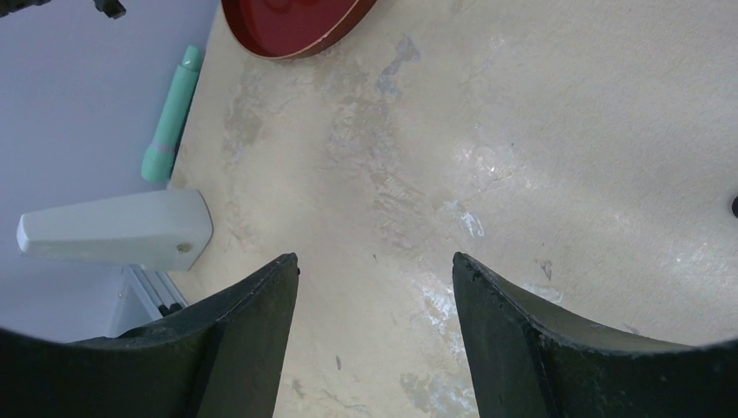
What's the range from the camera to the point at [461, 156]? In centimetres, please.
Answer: Roughly 32.2 centimetres.
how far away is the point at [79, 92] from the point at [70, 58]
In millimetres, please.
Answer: roughly 46 millimetres
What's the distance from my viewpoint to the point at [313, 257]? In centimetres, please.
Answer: The depth is 42.5 centimetres.
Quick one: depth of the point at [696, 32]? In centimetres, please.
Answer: Estimated at 23.1 centimetres.
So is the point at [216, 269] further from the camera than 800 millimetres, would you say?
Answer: No.
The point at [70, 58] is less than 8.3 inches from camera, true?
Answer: No.
